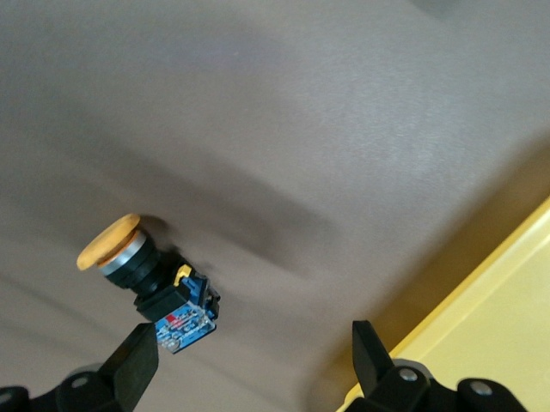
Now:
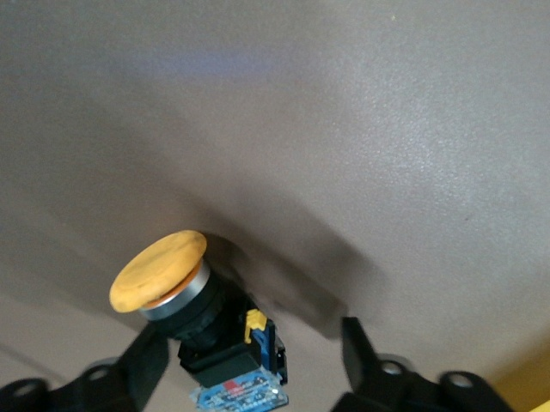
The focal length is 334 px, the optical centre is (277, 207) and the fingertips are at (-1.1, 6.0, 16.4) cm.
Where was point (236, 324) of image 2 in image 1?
[170, 275]
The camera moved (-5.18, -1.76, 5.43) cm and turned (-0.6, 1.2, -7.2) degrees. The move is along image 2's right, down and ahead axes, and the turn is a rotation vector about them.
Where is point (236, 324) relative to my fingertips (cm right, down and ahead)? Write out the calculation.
Same point in image 1: (170, 275)
Lens distortion: small
Without the rotation = (170, 275) rotated by (0.6, -1.2, 7.2) degrees = (155, 257)
Shift in x = 155 − 236 = -81 px
Pixels from centre = 155 − 277 = -122 px
Depth = (focal length × move right − pixels from centre × move ahead) / shift = (334 × (-5.18) − (-122) × 5.43) / (-81) = (-1730.12 − (-662.46)) / (-81) = -1067.66 / (-81) = 13.2 cm
Right of the camera = (x − centre x) × depth / focal length = (236 − 277) × 13.2 / 334 = -1.6 cm
Down from the camera = (y − centre y) × depth / focal length = (324 − 207) × 13.2 / 334 = 4.6 cm
Offset = (right, down, depth) − fingertips = (-1.6, 4.6, 13.2) − (-1.1, 6.0, 16.4) = (-0.5, -1.4, -3.2) cm
Is that point where the fingertips would close? maybe
